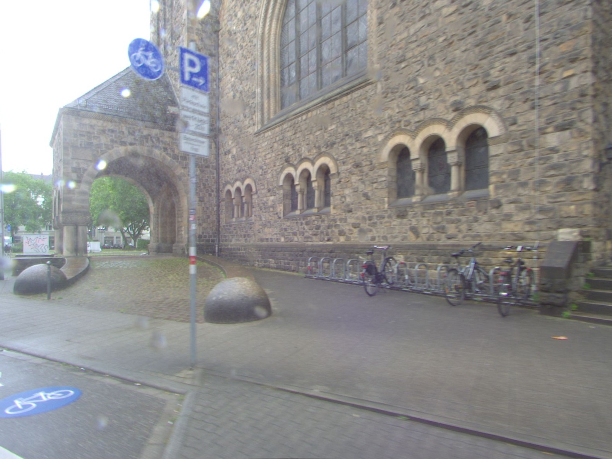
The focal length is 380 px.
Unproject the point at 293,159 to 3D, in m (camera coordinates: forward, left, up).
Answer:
(14.41, 0.49, 2.57)

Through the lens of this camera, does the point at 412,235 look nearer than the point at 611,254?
No

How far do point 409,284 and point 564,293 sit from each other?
12.5 ft

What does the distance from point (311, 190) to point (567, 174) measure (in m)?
8.38

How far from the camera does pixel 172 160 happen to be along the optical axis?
18.3 m

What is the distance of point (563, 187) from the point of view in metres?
7.39

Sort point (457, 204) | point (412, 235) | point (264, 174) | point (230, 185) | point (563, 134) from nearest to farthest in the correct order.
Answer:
point (563, 134) → point (457, 204) → point (412, 235) → point (264, 174) → point (230, 185)

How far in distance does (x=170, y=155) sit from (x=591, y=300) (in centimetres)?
1707

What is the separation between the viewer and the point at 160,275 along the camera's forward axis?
12.7 meters

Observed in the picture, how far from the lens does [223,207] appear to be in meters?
19.3

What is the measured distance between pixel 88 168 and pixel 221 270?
26.1 feet

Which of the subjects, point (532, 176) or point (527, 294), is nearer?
point (527, 294)

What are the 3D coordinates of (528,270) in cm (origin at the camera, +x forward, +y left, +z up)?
(709, -407, -73)

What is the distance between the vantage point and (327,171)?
44.3 ft

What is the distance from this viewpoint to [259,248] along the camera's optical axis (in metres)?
16.1

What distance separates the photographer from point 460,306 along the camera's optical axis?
298 inches

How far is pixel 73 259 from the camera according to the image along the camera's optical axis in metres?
15.6

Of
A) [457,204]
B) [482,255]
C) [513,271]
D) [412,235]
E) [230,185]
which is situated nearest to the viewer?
[513,271]

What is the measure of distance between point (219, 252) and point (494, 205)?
549 inches

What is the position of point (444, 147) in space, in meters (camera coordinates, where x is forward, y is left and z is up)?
(9.89, -3.56, 2.04)

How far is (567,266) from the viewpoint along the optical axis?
6249mm

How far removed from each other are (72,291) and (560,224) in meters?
11.8

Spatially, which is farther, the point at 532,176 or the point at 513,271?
the point at 532,176
